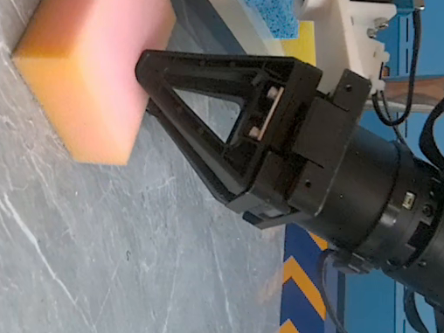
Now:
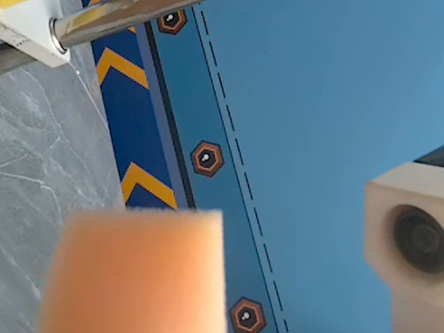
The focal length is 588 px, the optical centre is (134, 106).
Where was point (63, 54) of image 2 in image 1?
hidden
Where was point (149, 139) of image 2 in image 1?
hidden
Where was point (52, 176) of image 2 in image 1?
hidden
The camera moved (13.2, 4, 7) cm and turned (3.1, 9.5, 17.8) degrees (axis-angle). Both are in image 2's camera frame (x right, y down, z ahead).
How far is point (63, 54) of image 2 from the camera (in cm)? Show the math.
In image 1: hidden, so can't triangulate
Depth by eye ≈ 50.8 cm
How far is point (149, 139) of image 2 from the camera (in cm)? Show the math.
In image 1: hidden, so can't triangulate
Depth by eye ≈ 82.1 cm
